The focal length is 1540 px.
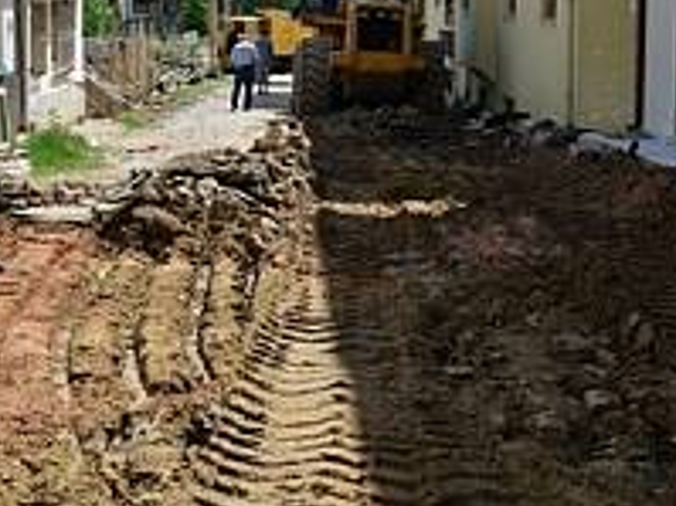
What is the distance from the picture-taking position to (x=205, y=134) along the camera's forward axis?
24.4 metres

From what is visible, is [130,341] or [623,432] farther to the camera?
[130,341]

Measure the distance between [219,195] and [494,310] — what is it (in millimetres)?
5304

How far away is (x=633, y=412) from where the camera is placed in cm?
666

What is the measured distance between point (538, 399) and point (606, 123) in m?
12.4

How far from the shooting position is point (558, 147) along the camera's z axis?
17587mm

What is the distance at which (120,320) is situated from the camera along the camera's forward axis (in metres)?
9.40

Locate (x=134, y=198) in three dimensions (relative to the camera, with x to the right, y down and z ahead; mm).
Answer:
(-1767, -472, 13338)

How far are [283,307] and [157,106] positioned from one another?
24.2 meters

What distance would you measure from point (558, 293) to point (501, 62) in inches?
654

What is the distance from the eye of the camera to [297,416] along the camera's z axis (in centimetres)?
710

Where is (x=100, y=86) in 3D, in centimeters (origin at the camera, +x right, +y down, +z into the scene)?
(-449, -314, 2892)

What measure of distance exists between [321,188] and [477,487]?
10658mm

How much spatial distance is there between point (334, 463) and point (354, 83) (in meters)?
22.0

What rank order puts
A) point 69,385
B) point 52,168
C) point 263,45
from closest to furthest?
point 69,385 < point 52,168 < point 263,45

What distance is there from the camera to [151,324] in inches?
363

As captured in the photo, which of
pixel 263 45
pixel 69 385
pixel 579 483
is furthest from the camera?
pixel 263 45

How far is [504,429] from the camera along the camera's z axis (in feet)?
21.5

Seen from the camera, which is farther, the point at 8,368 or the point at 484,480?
the point at 8,368

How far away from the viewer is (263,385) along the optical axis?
7672 millimetres

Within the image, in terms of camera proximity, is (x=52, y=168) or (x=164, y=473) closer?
(x=164, y=473)

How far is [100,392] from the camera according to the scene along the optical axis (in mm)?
7663

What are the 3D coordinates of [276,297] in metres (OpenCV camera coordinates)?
(-0.40, 0.28, 10.02)
